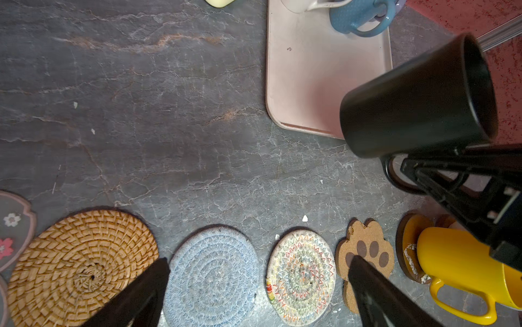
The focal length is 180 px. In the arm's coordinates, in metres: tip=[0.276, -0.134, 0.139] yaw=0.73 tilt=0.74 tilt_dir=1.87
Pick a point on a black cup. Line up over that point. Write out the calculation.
Black cup: at (418, 99)
Going straight down, the gripper lands at: (217, 231)
Error right in the image ≈ 0.140 m
Error up in the image ≈ 0.110 m
Image right, in the arm's axes = (cos(yaw), sin(yaw)) = (cos(0.73), sin(0.73)) = (0.745, 0.667)
Image up, in the arm's axes = (-sin(yaw), cos(yaw)) = (-0.667, 0.745)
Move = error right × image right + error up × image up = 0.140 × (0.745, 0.667) + 0.110 × (-0.667, 0.745) = (0.031, 0.175) m
Target = tip + move = (0.276, -0.134) + (0.031, 0.175) = (0.307, 0.041) m
Length of the move = √(0.031² + 0.175²) = 0.178 m
Lined up already (within 0.02 m)? 0.178 ≥ 0.02, so no
